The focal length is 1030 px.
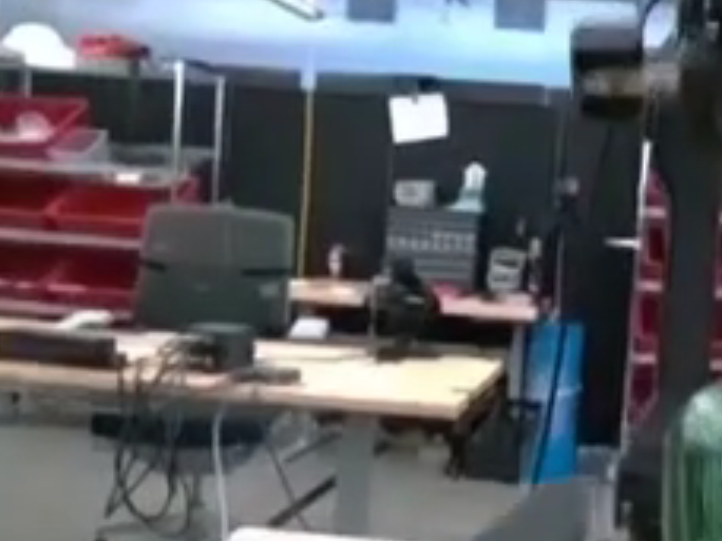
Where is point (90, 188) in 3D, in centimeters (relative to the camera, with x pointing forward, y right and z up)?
(520.6, -120.5, 36.9)

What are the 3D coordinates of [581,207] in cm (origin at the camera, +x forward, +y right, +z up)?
(462.3, 100.1, 29.4)

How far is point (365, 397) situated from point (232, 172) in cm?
325.5

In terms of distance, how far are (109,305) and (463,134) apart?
1790mm

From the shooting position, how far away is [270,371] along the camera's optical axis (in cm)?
236.5

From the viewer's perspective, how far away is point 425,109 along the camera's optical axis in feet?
16.53

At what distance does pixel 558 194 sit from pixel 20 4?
2.90 m

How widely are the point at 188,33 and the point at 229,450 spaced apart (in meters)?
3.06

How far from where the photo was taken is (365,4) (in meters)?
5.50

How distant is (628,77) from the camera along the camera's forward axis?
18.42 inches

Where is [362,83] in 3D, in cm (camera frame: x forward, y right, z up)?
(516.8, 3.4, 89.7)

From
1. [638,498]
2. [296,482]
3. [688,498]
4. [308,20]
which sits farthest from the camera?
[308,20]

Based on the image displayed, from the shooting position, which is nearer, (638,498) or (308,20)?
(638,498)

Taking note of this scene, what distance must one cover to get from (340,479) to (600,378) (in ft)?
7.33

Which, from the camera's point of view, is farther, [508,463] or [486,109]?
[486,109]

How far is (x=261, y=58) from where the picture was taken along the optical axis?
5.51m

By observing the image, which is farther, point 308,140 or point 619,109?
point 308,140

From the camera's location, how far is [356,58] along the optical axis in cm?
544.6

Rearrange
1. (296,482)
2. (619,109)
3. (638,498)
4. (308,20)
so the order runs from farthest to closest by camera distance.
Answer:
1. (308,20)
2. (296,482)
3. (638,498)
4. (619,109)

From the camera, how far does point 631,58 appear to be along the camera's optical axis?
46.0 centimetres

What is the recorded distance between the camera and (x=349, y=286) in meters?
4.86

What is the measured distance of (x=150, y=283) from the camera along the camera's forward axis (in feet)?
11.16

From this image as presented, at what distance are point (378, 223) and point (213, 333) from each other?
2764mm
